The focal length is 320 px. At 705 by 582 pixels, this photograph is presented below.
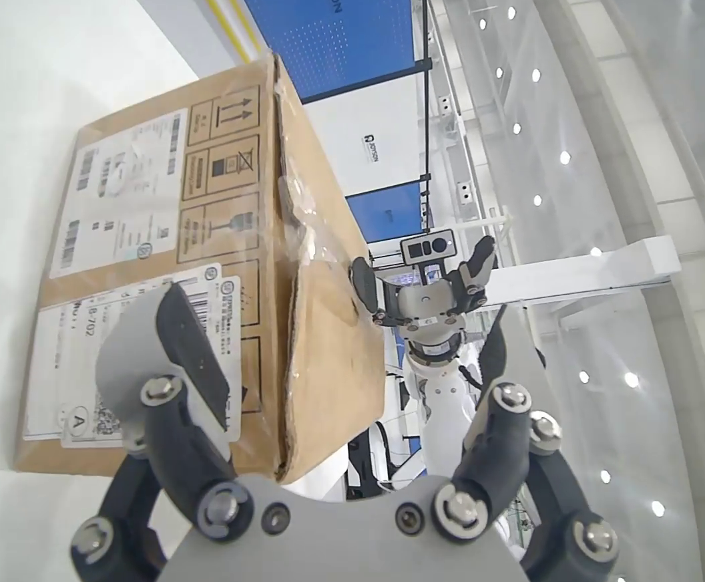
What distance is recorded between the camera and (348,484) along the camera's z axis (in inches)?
106.50

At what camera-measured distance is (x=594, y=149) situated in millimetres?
6685

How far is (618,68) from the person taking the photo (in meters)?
6.191

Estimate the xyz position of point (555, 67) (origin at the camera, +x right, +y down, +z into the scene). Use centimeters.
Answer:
(467.6, -518.3, 715.9)

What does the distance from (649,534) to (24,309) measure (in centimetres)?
884.8

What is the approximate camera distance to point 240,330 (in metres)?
0.146

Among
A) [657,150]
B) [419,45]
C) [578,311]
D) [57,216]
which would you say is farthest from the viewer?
[578,311]

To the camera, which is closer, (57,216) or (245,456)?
(245,456)

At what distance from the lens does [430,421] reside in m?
0.422

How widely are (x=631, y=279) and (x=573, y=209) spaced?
7.412ft

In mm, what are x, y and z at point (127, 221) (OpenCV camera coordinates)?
(-133, -41, 181)

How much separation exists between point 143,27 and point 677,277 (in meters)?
7.932

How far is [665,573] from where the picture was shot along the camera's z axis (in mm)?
4848

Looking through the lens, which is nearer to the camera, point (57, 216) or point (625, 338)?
point (57, 216)

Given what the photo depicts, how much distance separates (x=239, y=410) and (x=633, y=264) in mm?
7426

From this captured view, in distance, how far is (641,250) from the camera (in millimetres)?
5395

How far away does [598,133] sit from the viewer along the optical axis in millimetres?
6697

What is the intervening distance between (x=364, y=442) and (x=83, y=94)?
9.248 ft

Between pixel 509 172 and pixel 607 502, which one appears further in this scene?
pixel 509 172

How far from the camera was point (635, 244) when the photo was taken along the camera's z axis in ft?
17.898

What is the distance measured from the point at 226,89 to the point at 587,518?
0.828 ft

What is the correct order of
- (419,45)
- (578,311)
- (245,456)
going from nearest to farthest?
(245,456) < (419,45) < (578,311)

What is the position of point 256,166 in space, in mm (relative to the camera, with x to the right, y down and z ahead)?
(-52, -68, 171)
